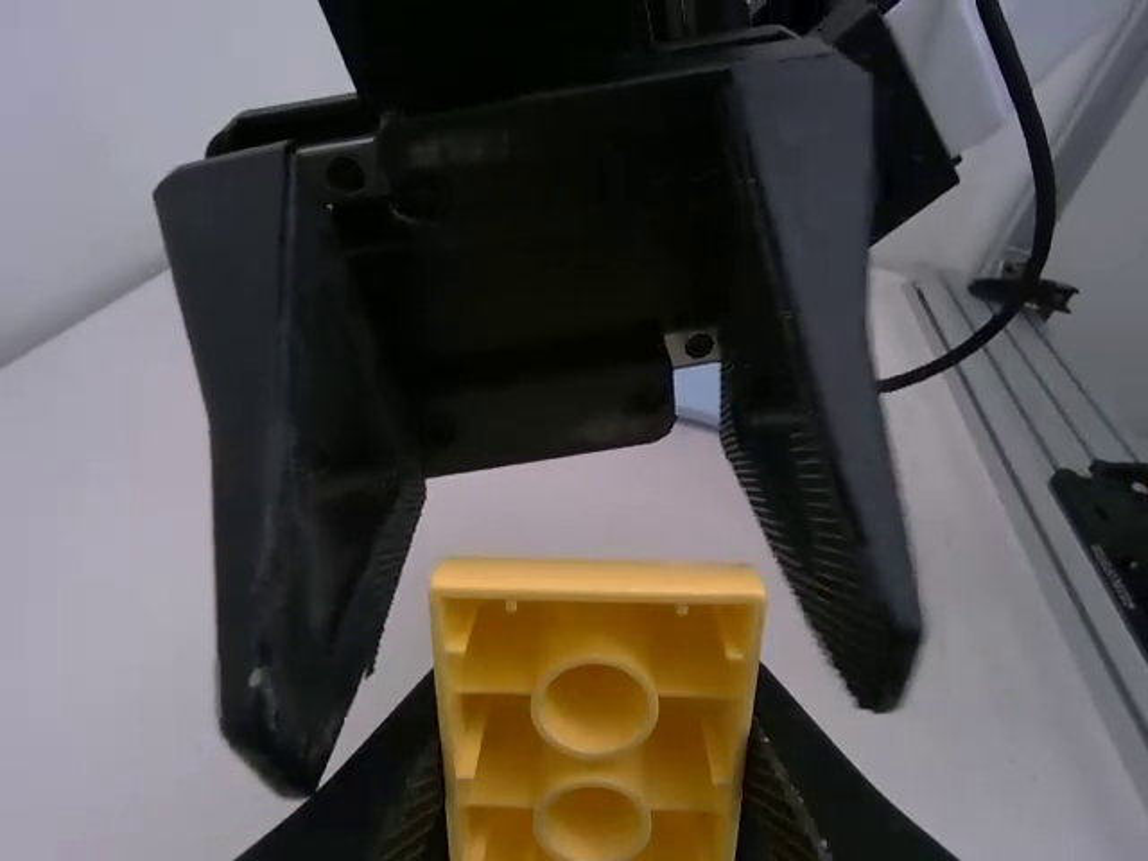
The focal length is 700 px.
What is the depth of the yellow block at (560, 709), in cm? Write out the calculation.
True size: about 3.3 cm
Endpoints: (438, 709), (752, 709)
Size in pixels = 752 - 438 = 314 px
Depth = focal length * true size / size in pixels = 700 * 3.3 / 314 = 7.4 cm
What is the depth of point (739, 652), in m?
0.073
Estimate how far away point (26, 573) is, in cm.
31.8
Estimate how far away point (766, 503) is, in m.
0.104
